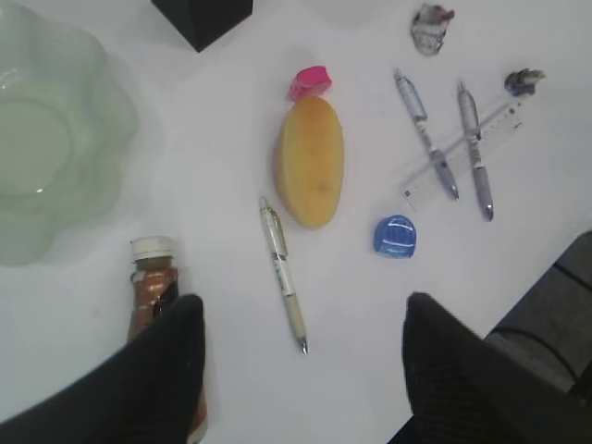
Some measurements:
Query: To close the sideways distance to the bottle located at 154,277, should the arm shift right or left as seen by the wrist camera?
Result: Left
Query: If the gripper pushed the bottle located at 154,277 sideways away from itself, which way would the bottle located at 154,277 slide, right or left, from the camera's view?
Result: Left
